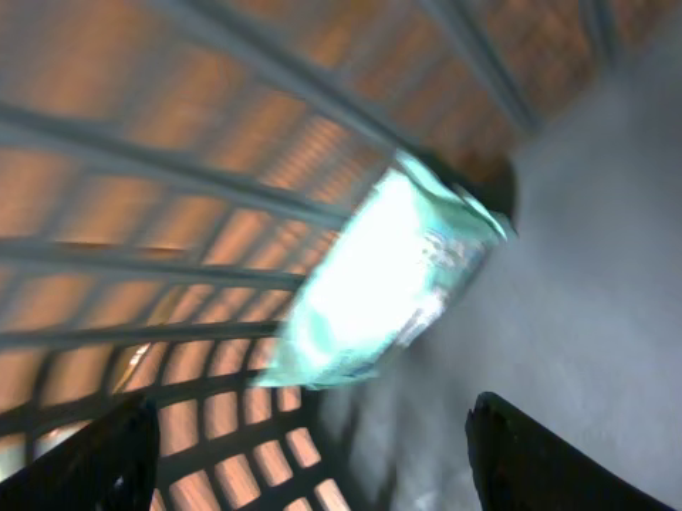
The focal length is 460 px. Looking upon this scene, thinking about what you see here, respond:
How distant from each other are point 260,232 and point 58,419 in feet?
0.32

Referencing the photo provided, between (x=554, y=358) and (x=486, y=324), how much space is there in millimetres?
32

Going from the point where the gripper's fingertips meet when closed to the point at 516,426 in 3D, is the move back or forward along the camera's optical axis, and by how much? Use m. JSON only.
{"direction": "back", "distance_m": 0.017}

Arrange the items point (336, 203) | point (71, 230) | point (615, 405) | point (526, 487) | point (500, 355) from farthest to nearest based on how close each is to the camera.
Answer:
point (500, 355)
point (615, 405)
point (336, 203)
point (71, 230)
point (526, 487)

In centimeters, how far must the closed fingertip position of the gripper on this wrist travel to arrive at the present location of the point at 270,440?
15.0

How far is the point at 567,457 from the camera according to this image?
2.67 inches

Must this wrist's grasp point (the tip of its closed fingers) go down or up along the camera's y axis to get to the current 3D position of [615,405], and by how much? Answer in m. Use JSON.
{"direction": "down", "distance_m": 0.027}

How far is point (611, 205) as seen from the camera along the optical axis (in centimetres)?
20.0

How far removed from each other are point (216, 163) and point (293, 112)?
25 mm

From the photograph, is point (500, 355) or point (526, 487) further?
point (500, 355)

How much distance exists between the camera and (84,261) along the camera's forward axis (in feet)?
0.40

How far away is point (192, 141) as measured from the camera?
0.11 m

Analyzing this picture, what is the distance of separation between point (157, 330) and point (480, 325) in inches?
5.74

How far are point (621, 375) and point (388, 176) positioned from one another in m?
0.13

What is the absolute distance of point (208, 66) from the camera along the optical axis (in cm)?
9.7

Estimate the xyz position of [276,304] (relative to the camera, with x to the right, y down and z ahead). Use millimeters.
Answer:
(-29, 22, 203)

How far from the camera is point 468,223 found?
0.19 meters

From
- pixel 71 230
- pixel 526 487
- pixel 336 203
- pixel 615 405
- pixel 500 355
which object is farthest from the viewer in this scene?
pixel 500 355

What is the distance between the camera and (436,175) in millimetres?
191

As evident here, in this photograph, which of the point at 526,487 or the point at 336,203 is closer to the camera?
the point at 526,487

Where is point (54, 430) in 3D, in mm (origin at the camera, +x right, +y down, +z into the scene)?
(-99, 60, 151)

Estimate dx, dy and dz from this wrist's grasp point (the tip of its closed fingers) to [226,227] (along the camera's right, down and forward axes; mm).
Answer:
(-29, -43, 49)

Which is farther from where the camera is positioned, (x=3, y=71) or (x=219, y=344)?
(x=219, y=344)

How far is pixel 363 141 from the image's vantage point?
14.9 centimetres

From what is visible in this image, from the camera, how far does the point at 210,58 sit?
96 mm

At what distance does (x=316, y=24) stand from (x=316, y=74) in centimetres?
1.4

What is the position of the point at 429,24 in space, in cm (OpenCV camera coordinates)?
(2.3, -6.1, 12.4)
